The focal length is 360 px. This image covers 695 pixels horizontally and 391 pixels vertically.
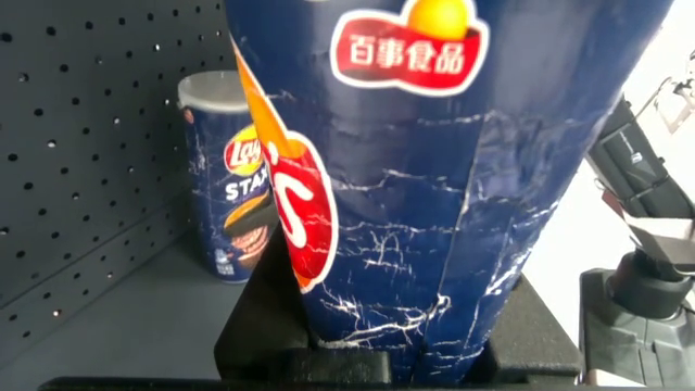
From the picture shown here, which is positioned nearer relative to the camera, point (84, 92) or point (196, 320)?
point (84, 92)

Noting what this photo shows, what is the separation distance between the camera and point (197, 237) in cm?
42.7

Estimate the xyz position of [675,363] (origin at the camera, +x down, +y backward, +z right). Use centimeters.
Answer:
(19.8, -44.0, 40.1)

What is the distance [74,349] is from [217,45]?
1.043ft

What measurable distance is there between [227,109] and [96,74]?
0.111 metres

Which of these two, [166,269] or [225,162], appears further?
[166,269]

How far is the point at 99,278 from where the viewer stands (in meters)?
0.345

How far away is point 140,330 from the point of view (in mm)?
331

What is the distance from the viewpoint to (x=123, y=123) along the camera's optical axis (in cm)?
30.9

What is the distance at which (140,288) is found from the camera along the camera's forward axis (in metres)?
0.366

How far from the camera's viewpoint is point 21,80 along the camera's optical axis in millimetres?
237

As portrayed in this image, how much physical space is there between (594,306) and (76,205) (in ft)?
2.045

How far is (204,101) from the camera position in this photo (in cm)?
26.0

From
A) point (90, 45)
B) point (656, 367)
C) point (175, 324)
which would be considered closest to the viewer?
point (90, 45)

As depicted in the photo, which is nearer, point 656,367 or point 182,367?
point 182,367

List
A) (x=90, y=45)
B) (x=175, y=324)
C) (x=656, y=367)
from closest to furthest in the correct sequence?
(x=90, y=45) → (x=175, y=324) → (x=656, y=367)

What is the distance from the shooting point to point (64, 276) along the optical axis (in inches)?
12.38

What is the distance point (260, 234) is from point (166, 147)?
0.128m

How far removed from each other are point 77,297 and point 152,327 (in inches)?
2.94

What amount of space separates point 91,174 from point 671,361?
669mm

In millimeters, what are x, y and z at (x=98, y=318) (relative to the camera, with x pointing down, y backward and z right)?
(110, -334, -235)

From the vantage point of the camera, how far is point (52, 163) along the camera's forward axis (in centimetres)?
27.3

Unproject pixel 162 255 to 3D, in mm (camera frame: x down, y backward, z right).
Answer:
(61, -402, -209)
